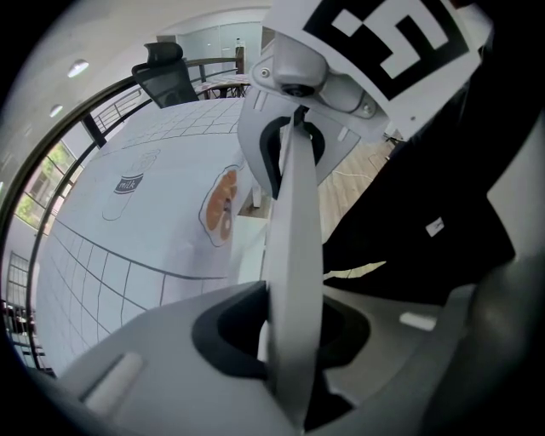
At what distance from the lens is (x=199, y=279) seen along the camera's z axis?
0.14 meters

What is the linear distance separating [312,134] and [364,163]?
82.79 inches

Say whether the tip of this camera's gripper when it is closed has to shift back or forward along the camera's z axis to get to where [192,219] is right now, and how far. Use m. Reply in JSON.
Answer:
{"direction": "forward", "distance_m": 0.038}

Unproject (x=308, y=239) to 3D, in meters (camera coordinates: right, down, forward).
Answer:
(0.022, 0.015, 0.083)

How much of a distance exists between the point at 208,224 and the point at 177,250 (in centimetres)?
5.1

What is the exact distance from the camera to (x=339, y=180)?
4.310 feet

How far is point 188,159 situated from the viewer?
0.660 ft

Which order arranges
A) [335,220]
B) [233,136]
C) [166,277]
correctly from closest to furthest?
[166,277] → [233,136] → [335,220]

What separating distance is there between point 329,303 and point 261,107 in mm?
140

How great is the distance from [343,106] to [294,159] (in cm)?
5.6

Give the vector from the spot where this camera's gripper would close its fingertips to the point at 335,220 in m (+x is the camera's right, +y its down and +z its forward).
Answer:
(0.514, -0.025, 0.954)

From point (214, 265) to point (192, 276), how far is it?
63mm

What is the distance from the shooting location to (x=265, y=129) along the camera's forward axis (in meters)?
0.09

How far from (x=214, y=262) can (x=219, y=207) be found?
0.09m

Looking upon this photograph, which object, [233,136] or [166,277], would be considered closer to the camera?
[166,277]

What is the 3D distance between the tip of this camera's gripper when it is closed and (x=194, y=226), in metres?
0.12

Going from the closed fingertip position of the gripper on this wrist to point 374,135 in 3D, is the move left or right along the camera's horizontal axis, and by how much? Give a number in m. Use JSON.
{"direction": "right", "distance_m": 0.065}

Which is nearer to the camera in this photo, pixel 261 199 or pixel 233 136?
pixel 233 136

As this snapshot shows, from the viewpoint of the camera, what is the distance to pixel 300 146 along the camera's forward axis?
11.2 cm

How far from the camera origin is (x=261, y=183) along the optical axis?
0.443ft

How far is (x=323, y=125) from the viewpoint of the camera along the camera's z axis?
81 mm

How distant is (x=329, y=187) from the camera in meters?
1.24

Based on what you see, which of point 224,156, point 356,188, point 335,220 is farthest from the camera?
point 356,188

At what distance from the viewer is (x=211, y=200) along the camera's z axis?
0.17 metres

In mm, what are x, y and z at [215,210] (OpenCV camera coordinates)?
(-86, -10, 174)

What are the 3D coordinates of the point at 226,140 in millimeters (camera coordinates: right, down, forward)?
(-104, -163, 235)

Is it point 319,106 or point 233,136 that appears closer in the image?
point 319,106
